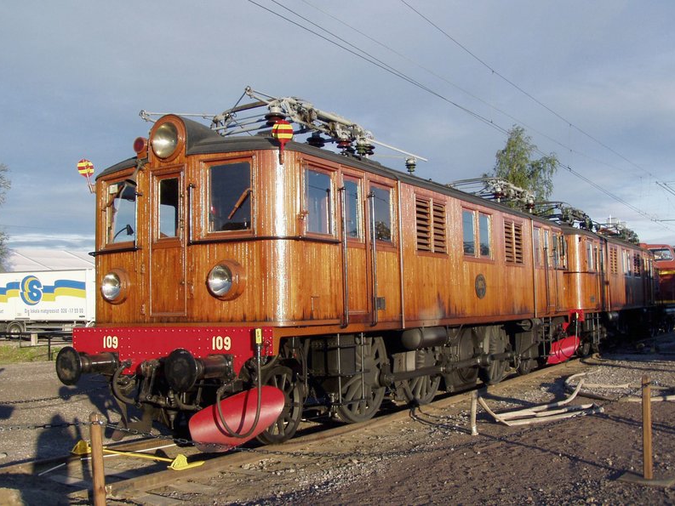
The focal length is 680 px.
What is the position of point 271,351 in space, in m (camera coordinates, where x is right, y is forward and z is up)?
(-0.66, 6.81, -0.99)

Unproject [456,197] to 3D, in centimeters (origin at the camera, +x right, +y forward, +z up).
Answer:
(193, 1099, 90)

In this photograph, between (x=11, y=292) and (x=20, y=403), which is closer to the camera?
(x=20, y=403)

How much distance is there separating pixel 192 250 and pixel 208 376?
1.52 metres

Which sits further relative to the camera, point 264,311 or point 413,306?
point 413,306

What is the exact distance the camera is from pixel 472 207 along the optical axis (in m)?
11.5

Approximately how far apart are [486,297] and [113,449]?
659 cm

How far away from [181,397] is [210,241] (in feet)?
5.64

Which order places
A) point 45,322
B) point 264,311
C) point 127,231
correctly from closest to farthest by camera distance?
1. point 264,311
2. point 127,231
3. point 45,322

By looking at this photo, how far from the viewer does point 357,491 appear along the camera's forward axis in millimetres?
5801

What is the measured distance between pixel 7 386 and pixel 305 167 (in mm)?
9395

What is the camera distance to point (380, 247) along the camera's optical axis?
28.5ft

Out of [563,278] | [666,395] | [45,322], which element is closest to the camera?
[666,395]

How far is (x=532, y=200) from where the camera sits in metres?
16.6

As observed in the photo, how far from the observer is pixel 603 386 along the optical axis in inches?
432

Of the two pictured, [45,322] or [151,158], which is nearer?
[151,158]

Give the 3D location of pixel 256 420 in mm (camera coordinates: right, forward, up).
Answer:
(-781, 6539, -1618)

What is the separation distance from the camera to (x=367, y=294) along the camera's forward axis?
8.33m

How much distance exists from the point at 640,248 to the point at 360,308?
1957 centimetres

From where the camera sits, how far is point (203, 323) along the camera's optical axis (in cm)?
726

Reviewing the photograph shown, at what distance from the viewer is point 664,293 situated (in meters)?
29.5

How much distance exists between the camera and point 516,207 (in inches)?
663

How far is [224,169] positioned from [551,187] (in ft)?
76.4
